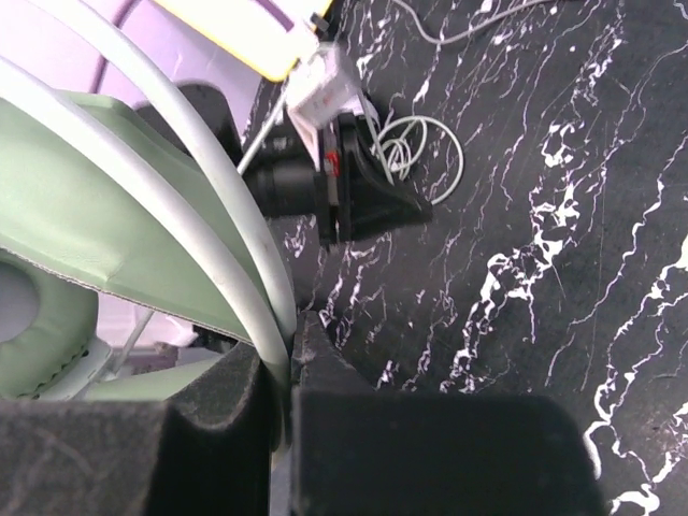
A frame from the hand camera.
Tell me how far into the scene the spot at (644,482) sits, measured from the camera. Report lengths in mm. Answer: 368 millimetres or so.
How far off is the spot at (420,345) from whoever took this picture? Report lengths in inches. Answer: Somewhere near 20.9 inches.
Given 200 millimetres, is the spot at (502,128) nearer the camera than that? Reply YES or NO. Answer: NO
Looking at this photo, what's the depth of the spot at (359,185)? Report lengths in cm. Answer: Its depth is about 37.8 centimetres.
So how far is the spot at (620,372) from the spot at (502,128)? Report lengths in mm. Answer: Roughly 254 millimetres in a straight line.
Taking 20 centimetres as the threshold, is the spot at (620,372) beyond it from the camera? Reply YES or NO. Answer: YES
